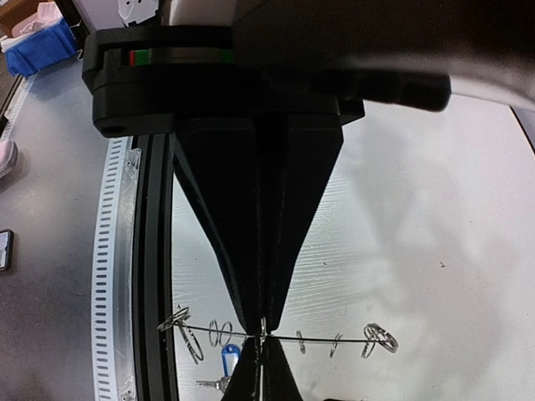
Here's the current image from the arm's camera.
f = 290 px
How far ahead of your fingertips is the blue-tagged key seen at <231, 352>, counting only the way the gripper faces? 14.1 cm
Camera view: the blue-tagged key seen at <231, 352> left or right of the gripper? left
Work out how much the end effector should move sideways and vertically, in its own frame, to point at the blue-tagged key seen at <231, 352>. left by 3.6 cm and down by 21.4 cm
